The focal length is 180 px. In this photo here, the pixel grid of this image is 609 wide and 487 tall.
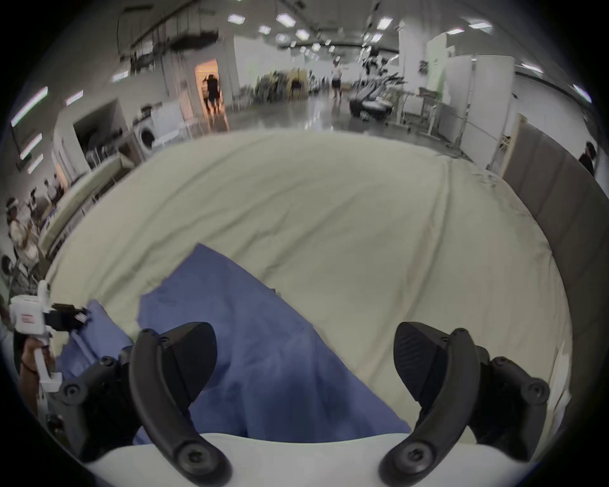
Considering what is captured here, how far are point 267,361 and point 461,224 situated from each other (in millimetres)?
403

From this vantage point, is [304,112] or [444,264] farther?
[304,112]

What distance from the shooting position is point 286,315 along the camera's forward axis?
178 millimetres

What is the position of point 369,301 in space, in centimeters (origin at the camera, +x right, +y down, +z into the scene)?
(7.5, 6.6, 19.2)

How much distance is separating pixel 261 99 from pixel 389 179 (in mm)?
6599

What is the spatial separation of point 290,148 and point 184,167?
360 mm

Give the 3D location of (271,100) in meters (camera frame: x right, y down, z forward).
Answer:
(-1.125, -4.917, 4.878)

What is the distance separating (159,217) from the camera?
31.0 cm

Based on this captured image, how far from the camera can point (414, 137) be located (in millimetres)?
2224

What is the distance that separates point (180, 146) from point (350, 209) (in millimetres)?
963

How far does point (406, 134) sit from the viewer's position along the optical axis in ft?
7.510

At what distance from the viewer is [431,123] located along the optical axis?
86.66 inches

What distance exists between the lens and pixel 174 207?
330 millimetres

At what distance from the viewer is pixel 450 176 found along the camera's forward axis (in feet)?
1.357

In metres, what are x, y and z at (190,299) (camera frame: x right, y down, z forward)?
(-0.140, 0.068, 0.186)

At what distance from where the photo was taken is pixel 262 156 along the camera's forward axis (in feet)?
1.557

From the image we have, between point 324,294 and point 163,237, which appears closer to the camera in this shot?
point 324,294

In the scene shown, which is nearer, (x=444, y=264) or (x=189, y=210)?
(x=444, y=264)

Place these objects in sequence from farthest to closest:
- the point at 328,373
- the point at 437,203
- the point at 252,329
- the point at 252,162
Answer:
1. the point at 252,162
2. the point at 437,203
3. the point at 252,329
4. the point at 328,373

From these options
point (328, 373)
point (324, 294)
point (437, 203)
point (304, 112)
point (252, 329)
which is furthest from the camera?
point (304, 112)

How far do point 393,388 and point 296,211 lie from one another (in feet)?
0.927

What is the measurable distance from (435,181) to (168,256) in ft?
2.020

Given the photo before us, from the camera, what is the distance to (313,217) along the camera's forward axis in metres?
0.288
